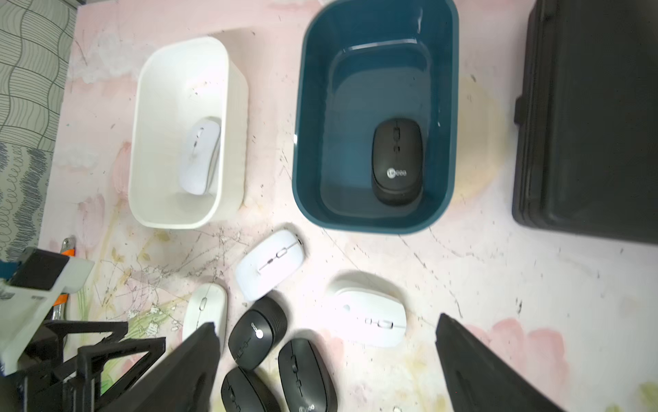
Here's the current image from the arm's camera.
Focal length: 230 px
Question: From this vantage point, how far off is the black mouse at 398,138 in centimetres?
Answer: The black mouse at 398,138 sits about 26.6 centimeters away.

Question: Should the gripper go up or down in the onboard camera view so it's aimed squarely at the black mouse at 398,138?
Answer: I'd say up.

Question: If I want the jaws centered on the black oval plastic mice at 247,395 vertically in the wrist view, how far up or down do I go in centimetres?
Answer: Shift 25.6 centimeters down to line up.

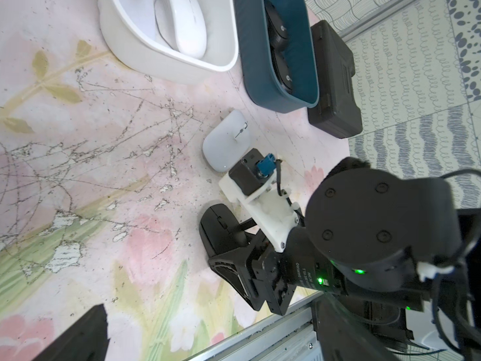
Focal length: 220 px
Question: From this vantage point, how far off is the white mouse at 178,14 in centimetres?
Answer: The white mouse at 178,14 sits about 27.8 centimeters away.

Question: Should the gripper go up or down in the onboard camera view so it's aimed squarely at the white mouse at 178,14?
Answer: I'd say up.

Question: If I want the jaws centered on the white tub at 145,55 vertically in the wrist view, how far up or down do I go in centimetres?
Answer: Shift 10.3 centimeters up to line up.

